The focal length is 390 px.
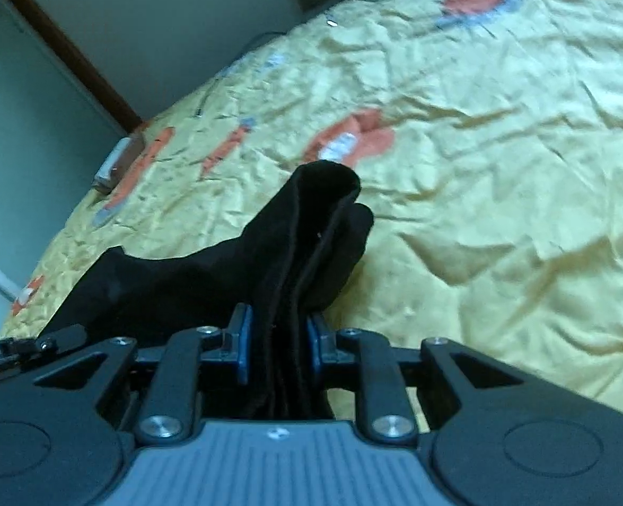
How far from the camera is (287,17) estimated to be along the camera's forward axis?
3.302 feet

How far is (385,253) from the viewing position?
212 mm

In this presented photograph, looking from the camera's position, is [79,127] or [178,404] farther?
[79,127]

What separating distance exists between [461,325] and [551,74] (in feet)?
0.616

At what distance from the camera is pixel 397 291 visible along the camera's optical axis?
7.53 inches

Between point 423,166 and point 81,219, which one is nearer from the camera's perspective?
point 423,166

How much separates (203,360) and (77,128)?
1353 millimetres

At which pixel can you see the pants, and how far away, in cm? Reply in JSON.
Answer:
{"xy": [306, 227], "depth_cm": 16.4}

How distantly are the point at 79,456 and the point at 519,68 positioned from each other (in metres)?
0.313

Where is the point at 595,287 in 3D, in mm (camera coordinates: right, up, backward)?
(115, -17, -129)

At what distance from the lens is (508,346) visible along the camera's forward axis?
140 mm

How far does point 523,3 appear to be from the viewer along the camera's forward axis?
28.3cm

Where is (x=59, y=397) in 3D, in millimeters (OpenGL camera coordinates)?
(-44, -27, -57)

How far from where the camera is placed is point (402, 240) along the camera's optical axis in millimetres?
210

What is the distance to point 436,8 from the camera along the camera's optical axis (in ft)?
1.259

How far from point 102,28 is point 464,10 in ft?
4.015

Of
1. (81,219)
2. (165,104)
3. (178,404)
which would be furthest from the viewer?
(165,104)

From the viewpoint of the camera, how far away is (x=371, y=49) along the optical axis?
1.311 ft
